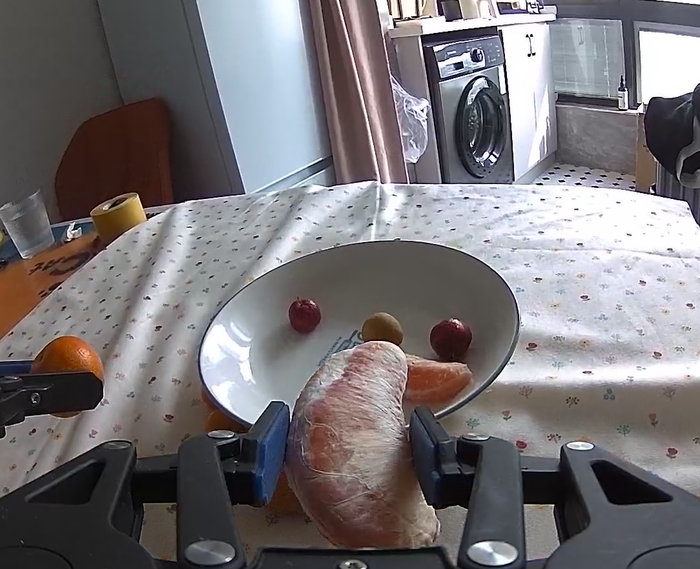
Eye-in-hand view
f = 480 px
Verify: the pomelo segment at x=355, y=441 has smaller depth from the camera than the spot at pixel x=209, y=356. Yes
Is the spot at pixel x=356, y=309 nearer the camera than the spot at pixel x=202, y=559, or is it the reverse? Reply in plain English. The nearer one is the spot at pixel x=202, y=559.
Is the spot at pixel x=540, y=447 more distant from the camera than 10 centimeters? Yes
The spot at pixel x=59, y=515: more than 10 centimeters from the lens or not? No
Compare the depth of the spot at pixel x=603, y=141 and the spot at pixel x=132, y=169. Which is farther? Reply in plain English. The spot at pixel x=603, y=141 is the more distant one.
